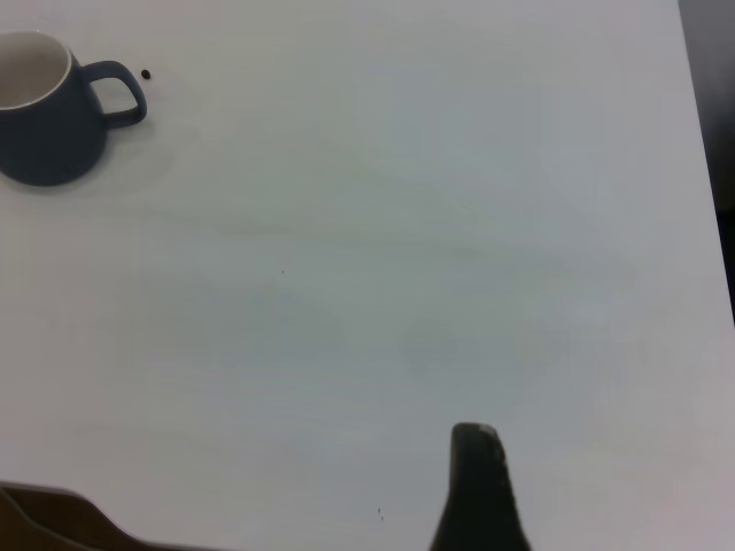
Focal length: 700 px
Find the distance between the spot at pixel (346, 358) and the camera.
49.6 cm
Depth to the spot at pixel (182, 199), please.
55.4 cm
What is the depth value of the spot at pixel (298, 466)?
45.8 cm
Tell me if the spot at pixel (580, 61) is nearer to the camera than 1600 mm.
yep
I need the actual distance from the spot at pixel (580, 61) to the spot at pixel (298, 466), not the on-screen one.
44.4 cm
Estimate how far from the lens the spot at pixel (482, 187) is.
57.2 cm
